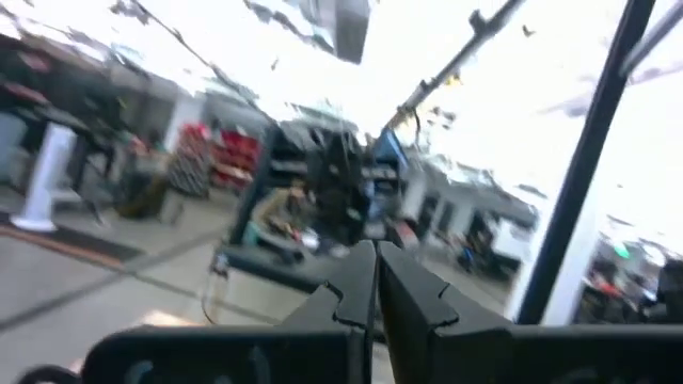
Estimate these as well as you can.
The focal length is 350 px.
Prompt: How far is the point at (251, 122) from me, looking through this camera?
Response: Close to 4.41 m.

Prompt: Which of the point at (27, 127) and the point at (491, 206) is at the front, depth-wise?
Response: The point at (27, 127) is in front.

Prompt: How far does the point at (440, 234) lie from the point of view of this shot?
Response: 4.72 m, roughly.

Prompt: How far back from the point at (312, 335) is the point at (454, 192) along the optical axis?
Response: 4.49 m farther.

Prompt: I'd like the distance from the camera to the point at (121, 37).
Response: Approximately 4.12 m.

